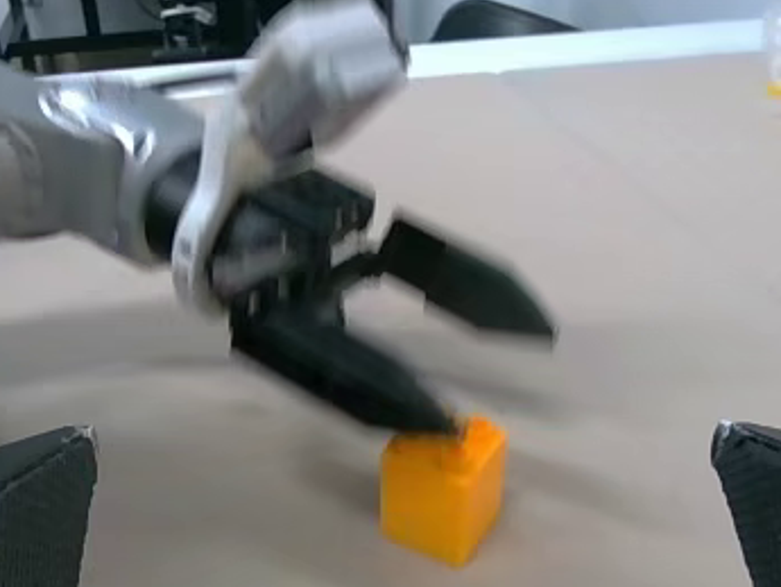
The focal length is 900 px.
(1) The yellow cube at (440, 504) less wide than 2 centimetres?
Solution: no
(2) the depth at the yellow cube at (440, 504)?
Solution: Along the camera's viewing axis, the yellow cube at (440, 504) is 28.0 centimetres out.
